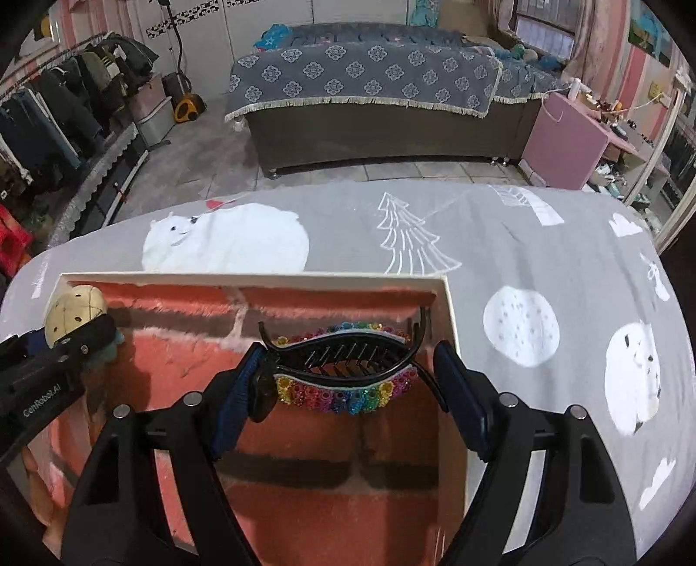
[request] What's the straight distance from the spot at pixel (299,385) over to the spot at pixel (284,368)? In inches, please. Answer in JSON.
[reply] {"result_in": 0.4}
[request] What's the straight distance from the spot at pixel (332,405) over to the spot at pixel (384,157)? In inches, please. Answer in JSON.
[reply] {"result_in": 62.5}
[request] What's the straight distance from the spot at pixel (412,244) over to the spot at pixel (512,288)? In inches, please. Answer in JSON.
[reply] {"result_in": 3.0}
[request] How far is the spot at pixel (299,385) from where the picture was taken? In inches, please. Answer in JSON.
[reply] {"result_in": 3.9}
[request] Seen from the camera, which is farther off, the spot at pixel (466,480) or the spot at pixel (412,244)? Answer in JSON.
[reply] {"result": "spot at pixel (412,244)"}
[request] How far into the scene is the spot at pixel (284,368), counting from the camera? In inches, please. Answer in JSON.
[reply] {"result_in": 3.8}
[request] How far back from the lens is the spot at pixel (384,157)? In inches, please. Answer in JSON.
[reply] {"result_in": 58.1}
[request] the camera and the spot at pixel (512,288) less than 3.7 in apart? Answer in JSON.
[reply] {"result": false}
